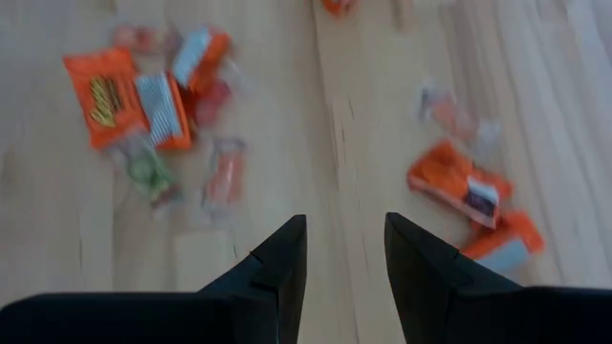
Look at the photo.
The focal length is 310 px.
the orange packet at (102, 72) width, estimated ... 4.4 centimeters
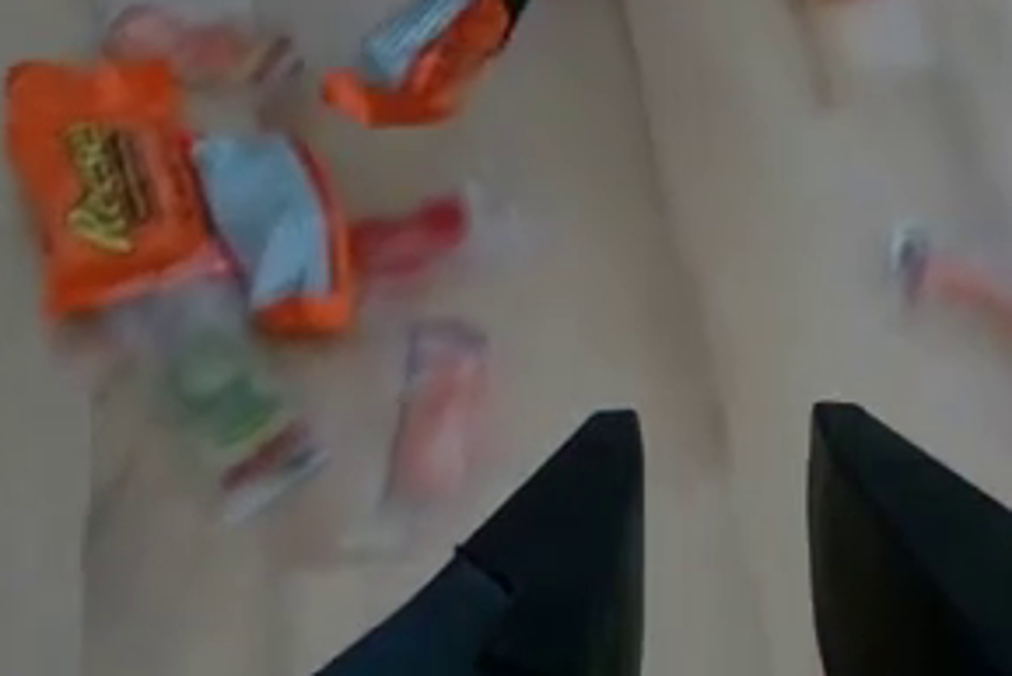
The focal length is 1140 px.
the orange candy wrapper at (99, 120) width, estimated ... 4.6 centimeters
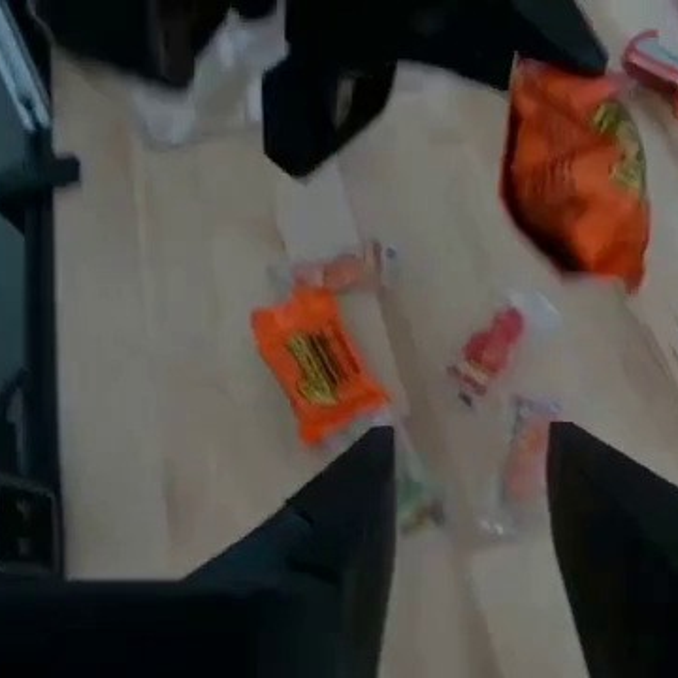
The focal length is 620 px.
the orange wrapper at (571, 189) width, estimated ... 3.5 centimeters
